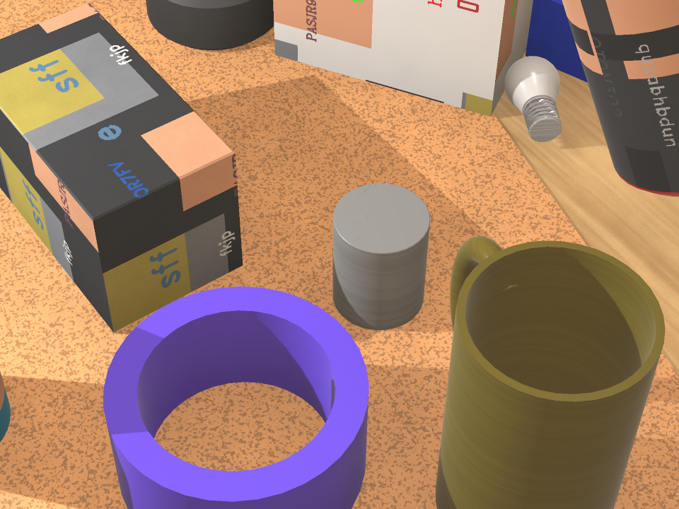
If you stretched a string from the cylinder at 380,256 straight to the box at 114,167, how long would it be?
about 11.6 cm
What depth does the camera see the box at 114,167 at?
about 55.8 cm
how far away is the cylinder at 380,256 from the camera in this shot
about 55.8 cm
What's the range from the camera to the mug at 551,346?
about 51.5 cm
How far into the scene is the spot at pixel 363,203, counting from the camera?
about 57.5 cm
